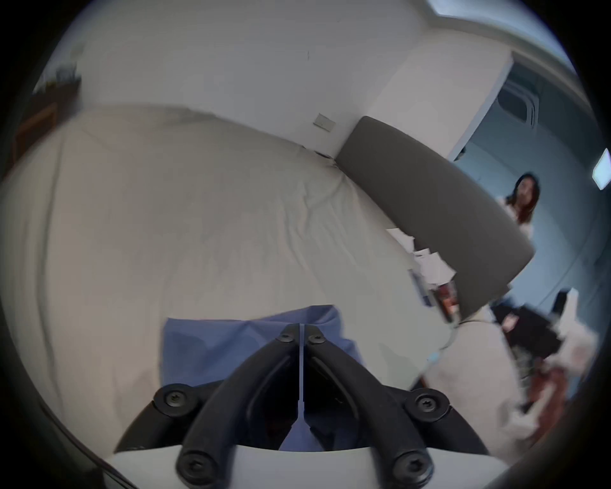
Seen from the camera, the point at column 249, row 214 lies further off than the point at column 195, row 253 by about 14.6 cm.
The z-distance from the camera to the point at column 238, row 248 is 32.7 cm.
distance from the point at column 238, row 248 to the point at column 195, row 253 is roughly 8.3 cm
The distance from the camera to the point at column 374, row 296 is 43.9 cm.
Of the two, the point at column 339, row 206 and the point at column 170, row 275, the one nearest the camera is the point at column 170, row 275.
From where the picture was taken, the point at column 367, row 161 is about 116.3 cm away.
